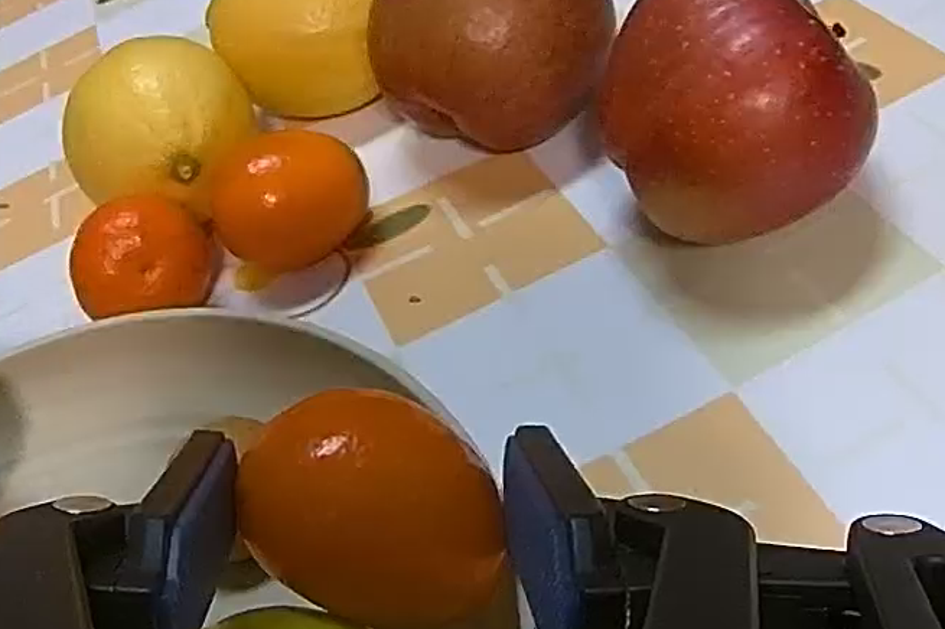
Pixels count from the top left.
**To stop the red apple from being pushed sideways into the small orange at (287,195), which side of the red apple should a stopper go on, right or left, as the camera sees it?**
left

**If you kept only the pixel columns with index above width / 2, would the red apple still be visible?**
yes

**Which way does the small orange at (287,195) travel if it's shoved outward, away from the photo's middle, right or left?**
left

